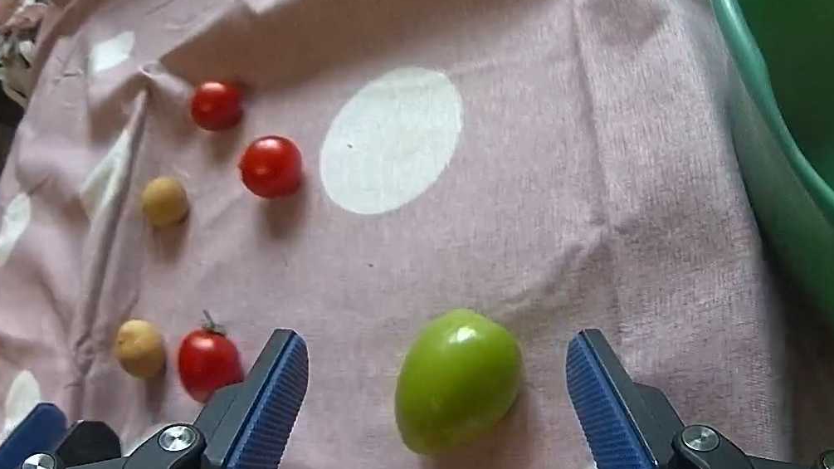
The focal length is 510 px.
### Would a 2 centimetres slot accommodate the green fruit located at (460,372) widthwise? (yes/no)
No.

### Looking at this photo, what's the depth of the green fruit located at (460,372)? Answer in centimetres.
13 centimetres.

